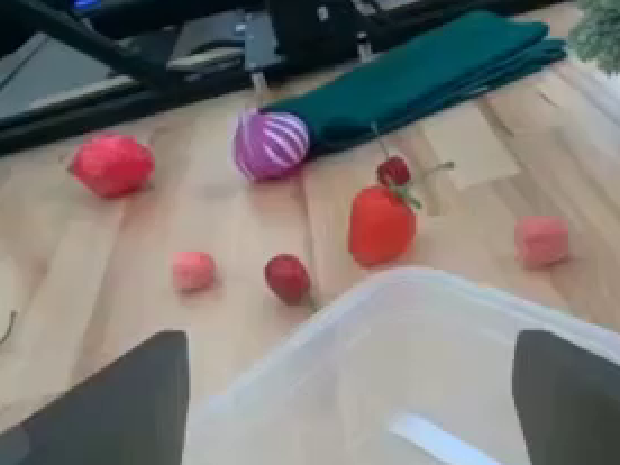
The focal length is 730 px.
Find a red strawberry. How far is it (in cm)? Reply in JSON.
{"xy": [380, 214], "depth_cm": 39.8}
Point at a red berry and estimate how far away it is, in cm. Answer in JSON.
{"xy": [391, 169], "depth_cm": 48.3}
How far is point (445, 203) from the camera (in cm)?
44.5
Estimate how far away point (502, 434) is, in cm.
28.5
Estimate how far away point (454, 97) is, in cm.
57.0
